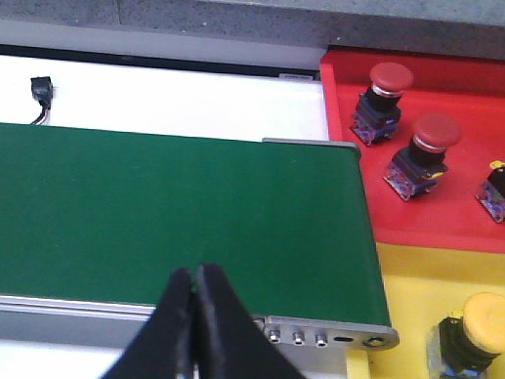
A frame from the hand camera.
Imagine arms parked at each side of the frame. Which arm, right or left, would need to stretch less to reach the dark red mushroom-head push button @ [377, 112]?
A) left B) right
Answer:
B) right
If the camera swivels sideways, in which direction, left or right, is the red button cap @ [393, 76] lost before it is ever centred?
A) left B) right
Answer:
A) left
